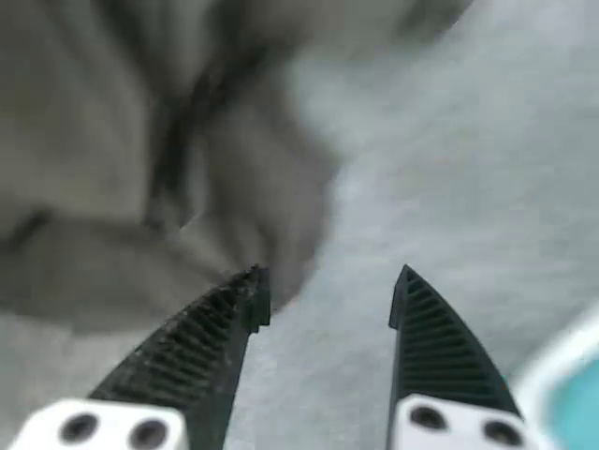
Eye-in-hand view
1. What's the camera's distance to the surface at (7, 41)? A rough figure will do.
17 centimeters.
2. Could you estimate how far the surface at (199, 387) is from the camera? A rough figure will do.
9 centimeters.
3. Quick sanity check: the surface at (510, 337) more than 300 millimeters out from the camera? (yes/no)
No.
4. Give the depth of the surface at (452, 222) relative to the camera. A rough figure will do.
20 centimeters.
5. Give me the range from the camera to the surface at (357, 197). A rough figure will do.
20 centimeters.
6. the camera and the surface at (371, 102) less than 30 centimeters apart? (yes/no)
Yes.
